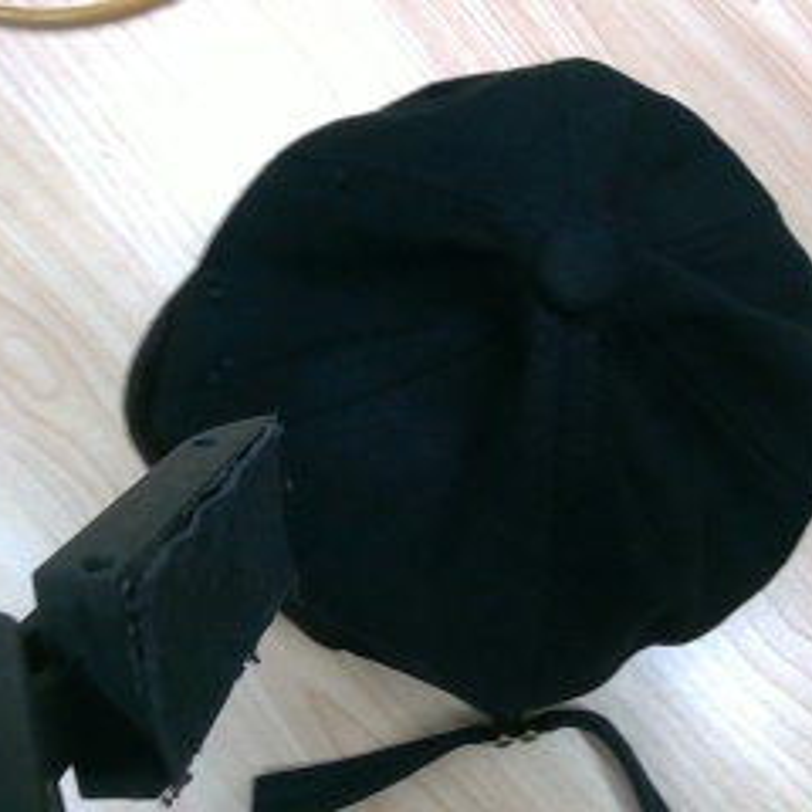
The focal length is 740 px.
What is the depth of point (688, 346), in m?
0.15
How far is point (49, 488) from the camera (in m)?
0.22
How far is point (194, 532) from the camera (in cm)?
7.3
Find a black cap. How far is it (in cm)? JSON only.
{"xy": [505, 292], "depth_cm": 14.3}
